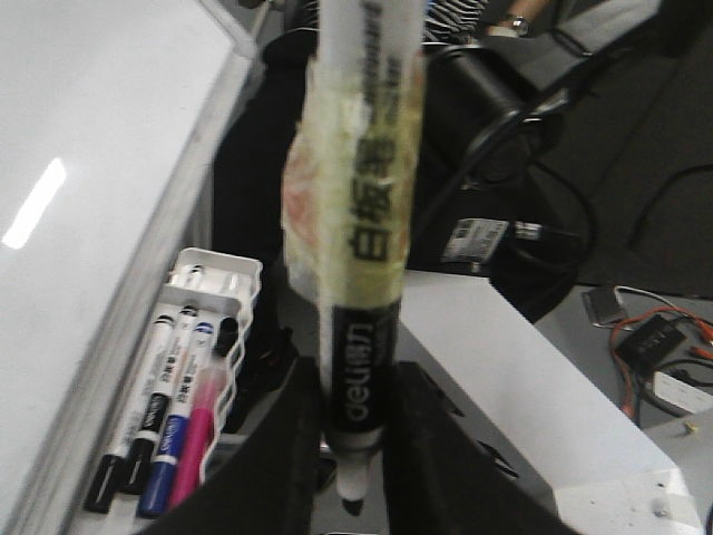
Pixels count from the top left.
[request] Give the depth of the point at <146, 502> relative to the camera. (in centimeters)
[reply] 34.7 cm
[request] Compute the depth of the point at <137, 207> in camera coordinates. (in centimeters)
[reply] 28.8 cm
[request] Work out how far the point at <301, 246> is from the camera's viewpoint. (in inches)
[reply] 4.5 in
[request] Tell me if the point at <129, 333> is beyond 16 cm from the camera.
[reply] Yes
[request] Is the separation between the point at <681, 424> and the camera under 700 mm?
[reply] Yes
